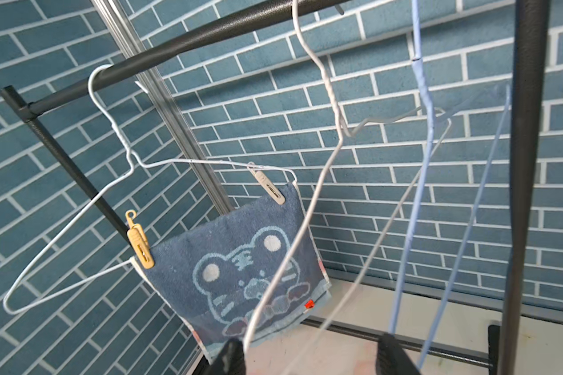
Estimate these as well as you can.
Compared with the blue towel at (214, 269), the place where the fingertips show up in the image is lower.
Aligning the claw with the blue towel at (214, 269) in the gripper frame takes 0.139 m to the left and 0.237 m down.
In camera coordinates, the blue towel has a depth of 0.461 m.
